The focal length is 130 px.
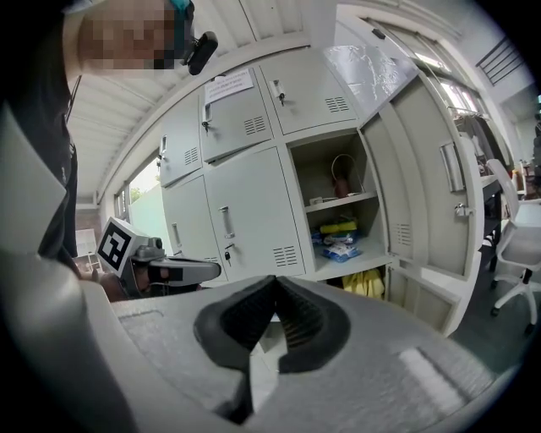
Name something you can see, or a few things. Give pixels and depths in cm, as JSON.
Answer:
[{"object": "yellow pack", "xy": [338, 227], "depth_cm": 59.1}]

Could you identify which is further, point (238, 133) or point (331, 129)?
point (238, 133)

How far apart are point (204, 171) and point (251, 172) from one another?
19.8 cm

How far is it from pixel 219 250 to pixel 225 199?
194 mm

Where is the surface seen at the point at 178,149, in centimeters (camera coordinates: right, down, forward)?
(-42.8, -29.3, 46.7)

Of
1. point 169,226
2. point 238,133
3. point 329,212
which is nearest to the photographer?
point 238,133

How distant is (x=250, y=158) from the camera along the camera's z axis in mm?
402

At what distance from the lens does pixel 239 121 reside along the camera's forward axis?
394 millimetres

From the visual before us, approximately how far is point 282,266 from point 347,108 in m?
0.58

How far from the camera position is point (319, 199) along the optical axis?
521 mm

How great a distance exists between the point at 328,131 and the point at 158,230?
2.53 metres

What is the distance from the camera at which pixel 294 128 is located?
0.37 meters

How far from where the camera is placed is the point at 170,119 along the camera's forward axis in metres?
0.48

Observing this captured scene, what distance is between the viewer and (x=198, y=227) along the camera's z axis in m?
0.46

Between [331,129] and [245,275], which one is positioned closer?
[331,129]

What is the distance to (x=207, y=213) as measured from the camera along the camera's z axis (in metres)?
0.45

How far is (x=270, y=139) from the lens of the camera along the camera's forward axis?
38.5 centimetres

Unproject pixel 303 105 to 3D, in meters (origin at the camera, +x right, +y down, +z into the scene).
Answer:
(0.103, -0.373, 0.356)
